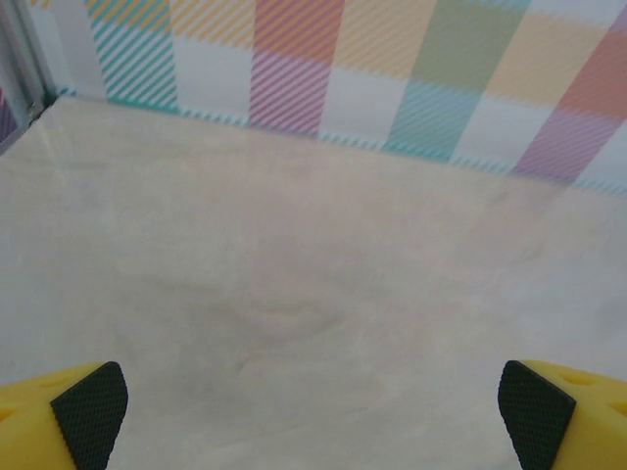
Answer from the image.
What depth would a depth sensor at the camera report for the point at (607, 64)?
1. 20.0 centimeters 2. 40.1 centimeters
2
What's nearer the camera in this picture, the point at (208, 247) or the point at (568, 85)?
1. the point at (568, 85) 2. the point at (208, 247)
2
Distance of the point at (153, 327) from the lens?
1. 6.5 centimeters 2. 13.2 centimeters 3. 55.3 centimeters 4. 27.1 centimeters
4
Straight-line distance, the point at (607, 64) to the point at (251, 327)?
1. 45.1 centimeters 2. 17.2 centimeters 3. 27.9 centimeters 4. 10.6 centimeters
1
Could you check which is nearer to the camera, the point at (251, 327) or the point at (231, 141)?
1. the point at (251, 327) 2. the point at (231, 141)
1
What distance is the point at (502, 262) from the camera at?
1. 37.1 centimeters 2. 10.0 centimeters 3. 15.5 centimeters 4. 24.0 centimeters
1
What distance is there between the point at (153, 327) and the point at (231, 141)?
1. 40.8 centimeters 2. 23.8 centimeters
2
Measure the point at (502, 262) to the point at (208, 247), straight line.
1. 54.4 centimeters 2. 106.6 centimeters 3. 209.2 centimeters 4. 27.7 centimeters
4
